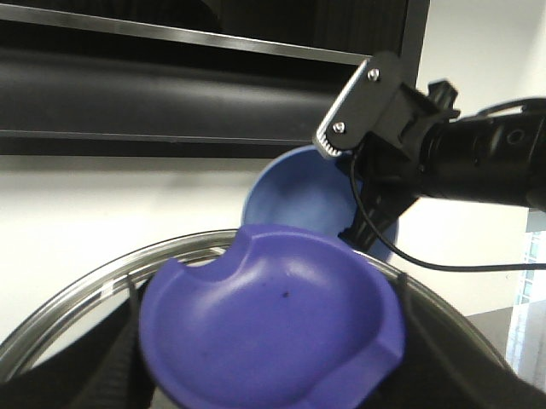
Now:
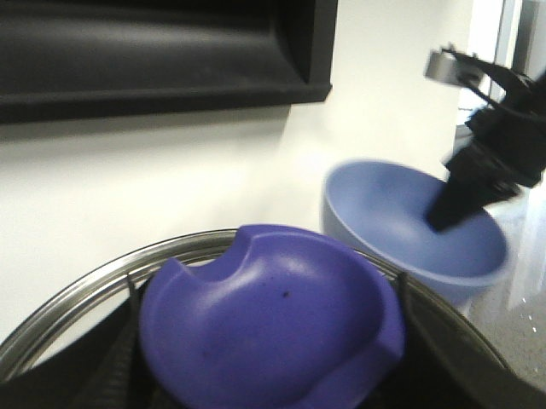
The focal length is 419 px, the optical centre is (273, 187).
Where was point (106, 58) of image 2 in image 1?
[226, 114]
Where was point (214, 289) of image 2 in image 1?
moved
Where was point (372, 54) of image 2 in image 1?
hidden
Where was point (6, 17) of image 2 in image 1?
[161, 81]
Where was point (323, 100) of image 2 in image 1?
hidden
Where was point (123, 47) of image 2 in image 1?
[239, 106]
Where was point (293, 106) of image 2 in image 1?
hidden
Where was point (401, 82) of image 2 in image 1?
hidden
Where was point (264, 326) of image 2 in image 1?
moved
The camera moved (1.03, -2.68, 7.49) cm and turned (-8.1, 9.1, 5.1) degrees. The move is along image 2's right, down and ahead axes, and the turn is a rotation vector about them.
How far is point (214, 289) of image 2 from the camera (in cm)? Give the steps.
Match in image 1: it moved, so can't triangulate
Depth by eye ~ 9.6 cm
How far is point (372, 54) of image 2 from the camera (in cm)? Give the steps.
Match in image 1: hidden, so can't triangulate
Depth by eye ~ 61.8 cm
